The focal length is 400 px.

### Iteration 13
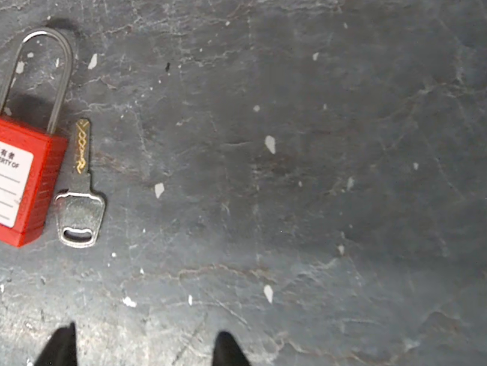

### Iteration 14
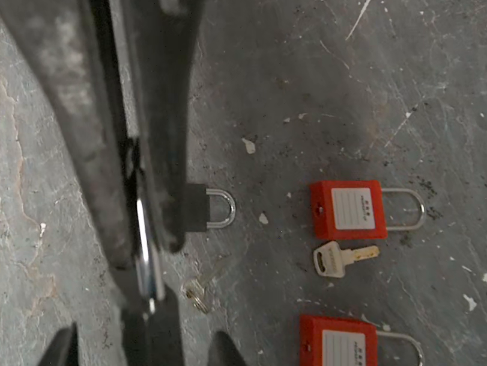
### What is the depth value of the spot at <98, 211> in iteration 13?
Roughly 6.9 inches.


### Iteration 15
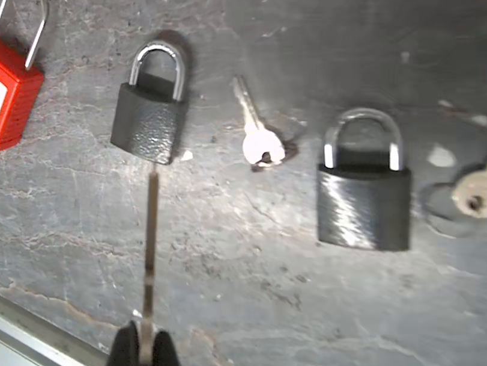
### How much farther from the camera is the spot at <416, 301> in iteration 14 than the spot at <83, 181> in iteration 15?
5.9 inches.


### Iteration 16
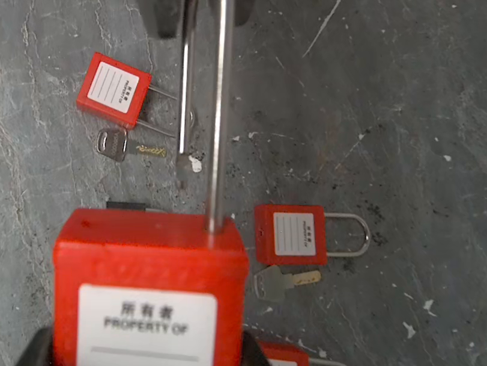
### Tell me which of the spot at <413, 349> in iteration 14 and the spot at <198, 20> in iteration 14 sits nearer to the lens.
The spot at <198, 20> in iteration 14.

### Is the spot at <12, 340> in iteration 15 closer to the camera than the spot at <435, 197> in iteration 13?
No.

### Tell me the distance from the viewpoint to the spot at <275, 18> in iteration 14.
Roughly 13.6 inches.

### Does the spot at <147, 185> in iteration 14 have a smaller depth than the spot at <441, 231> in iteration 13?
Yes.

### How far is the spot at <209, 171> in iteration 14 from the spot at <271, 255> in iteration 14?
Roughly 2.8 inches.

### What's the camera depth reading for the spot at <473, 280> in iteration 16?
Roughly 15.4 inches.

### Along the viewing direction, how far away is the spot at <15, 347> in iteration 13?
Roughly 7.1 inches.

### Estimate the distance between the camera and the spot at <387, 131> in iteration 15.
Roughly 6.7 inches.

